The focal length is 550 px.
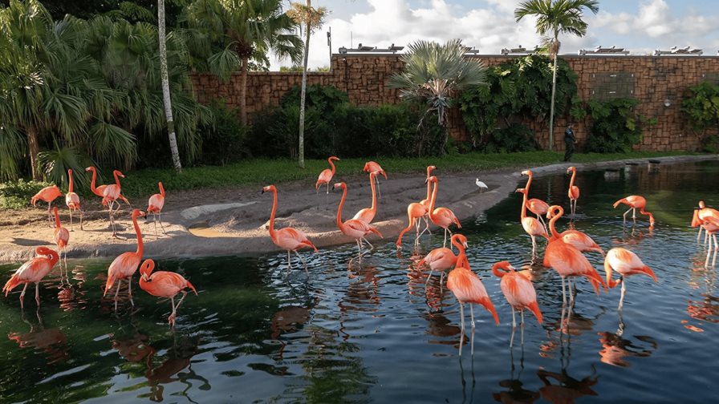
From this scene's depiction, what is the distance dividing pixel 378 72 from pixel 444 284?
57.9ft

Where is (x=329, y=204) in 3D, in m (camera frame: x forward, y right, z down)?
(11.92, -0.65, 0.04)

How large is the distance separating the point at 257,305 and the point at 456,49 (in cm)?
1640

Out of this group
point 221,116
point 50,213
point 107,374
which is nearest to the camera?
point 107,374

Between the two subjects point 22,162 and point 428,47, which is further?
point 428,47

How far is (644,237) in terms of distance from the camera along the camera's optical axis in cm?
939

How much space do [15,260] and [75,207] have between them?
5.36ft

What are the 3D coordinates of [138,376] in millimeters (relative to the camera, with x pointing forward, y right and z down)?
(4871, -1944, 1535)

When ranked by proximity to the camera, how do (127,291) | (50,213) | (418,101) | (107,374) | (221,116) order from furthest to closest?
(418,101), (221,116), (50,213), (127,291), (107,374)

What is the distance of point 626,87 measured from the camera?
26.2 meters

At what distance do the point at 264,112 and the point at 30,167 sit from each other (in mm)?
8271

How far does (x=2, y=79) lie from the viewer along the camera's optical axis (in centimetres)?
1165

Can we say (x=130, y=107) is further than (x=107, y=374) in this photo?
Yes

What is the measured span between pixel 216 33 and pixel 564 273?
16.1 m

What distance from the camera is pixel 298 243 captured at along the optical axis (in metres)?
7.57

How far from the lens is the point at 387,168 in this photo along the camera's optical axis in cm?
1827

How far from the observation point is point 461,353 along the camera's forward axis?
16.6 ft

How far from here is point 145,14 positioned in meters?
21.2

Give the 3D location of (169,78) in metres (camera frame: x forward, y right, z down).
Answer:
(16.23, -5.56, -3.61)

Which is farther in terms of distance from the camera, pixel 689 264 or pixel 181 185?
pixel 181 185

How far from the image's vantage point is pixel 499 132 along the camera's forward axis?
24.6 m

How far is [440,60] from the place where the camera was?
65.6 ft

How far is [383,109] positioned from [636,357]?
51.5 ft
